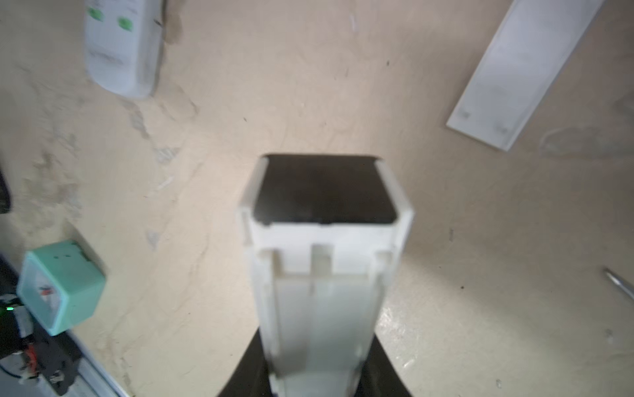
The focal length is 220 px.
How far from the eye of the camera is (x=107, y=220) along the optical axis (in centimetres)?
21.3

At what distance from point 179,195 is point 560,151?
9.22 inches

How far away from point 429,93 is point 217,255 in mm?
175

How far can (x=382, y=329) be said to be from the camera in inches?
5.45

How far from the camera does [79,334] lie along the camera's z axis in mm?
253

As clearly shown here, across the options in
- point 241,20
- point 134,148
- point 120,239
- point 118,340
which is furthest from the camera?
point 118,340

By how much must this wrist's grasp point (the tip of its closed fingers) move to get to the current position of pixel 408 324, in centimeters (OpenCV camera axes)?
(5.8, 2.2, 3.9)

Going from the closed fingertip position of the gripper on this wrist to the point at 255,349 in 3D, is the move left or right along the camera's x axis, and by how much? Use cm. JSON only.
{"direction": "left", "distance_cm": 1.7}

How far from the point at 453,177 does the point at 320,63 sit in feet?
0.312

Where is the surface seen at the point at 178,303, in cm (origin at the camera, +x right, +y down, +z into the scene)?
(-11.8, 8.8, 19.6)

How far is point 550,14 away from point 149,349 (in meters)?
0.359

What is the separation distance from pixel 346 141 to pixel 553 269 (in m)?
0.118

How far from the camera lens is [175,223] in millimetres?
184

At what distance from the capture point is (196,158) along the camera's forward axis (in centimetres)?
17.0

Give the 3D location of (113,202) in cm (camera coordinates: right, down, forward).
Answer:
(-18.6, 0.6, 20.7)

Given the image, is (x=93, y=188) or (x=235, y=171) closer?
(x=235, y=171)

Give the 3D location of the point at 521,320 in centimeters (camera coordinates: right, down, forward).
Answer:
(10.7, 6.0, 11.5)

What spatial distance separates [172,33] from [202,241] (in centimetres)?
14.6

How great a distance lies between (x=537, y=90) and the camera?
10.0 cm

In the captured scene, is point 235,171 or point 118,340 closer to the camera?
point 235,171

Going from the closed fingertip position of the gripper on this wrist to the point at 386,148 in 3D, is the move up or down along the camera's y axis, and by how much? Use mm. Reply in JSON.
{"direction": "up", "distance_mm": 75}

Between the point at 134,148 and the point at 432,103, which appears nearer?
the point at 432,103

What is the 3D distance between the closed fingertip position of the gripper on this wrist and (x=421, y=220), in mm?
77

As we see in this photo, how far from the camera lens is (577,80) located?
0.317ft

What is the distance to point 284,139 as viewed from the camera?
0.144 meters

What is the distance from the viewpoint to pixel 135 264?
0.208m

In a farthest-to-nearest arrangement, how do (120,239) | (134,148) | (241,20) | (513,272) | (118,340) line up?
(118,340), (120,239), (134,148), (241,20), (513,272)
